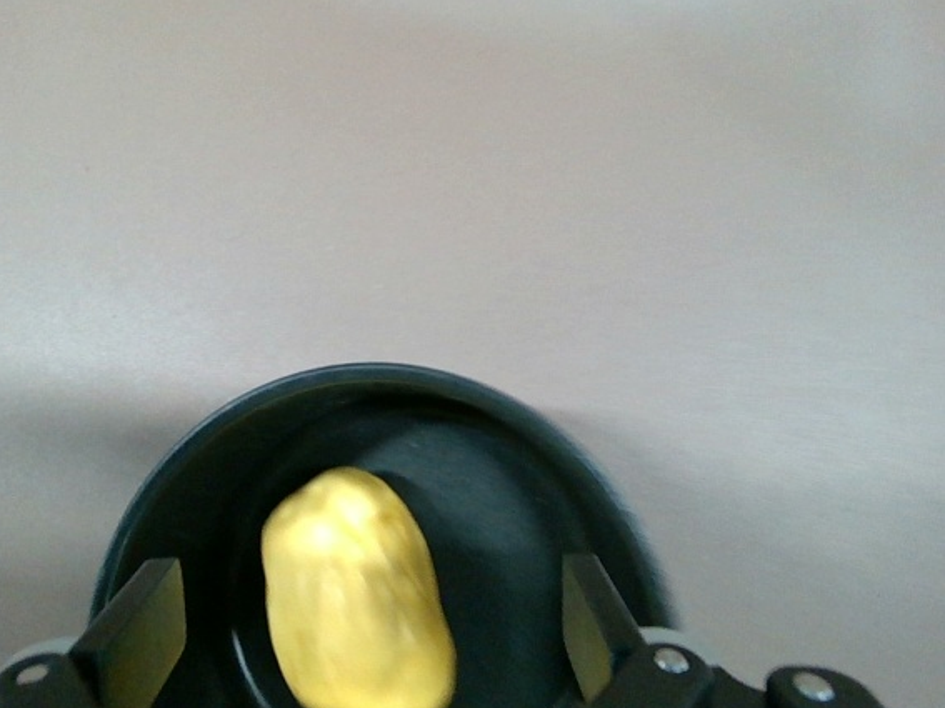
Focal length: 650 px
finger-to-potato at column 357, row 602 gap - 5 cm
